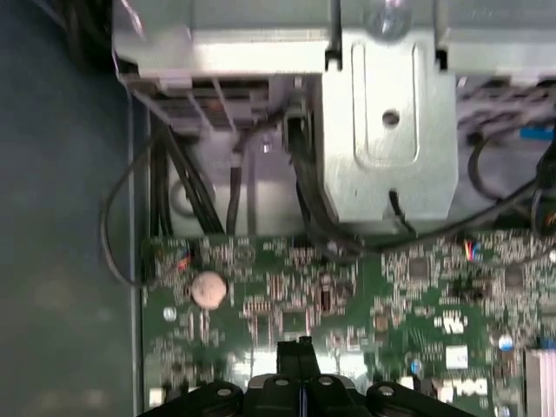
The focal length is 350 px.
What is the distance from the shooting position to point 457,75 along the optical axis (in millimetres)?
126

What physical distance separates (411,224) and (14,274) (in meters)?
0.20

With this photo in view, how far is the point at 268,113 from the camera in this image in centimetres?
17.4

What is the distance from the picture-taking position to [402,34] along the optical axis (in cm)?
12.2

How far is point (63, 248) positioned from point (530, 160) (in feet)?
0.87

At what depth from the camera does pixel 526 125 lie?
7.68 inches

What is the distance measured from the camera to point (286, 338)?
0.660 ft

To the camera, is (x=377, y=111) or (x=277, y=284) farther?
(x=277, y=284)

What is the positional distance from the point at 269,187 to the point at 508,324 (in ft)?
0.54

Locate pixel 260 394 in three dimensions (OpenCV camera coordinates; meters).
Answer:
(-0.005, 0.053, 0.100)

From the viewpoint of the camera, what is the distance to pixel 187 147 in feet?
0.71

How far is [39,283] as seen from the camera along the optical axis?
0.383 ft

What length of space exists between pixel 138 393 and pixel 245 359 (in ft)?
0.21

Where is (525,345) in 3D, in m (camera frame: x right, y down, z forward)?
(0.149, 0.080, 0.204)

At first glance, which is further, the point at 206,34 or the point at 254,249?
the point at 254,249

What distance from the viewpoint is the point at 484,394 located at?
0.667 feet

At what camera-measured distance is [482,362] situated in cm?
20.3

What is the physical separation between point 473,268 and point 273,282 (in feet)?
0.39

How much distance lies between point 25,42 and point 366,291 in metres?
0.19

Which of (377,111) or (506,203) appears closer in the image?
(377,111)

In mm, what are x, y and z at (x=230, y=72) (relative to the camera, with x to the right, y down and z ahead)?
(-16, -50, 124)
